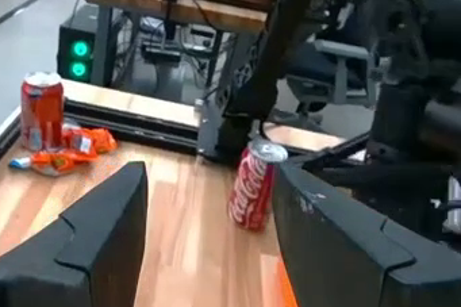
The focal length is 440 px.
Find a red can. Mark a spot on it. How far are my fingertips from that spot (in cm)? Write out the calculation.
Where the fingertips would meet: pixel (215, 185), depth ≈ 11.0 cm
Red can: pixel (267, 153), depth ≈ 60.3 cm
Ahead = object depth - fingertip depth = 60.3 - 11.0 = 49.3 cm
Right of the fingertips ≈ 11.7 cm
Down from the fingertips ≈ 4.2 cm
Total distance = √(ahead² + right² + down²) = √(49.3² + 11.7² + 4.2²) = 50.8 cm
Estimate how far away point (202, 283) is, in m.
0.547
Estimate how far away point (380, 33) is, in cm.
38.0
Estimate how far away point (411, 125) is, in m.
0.352
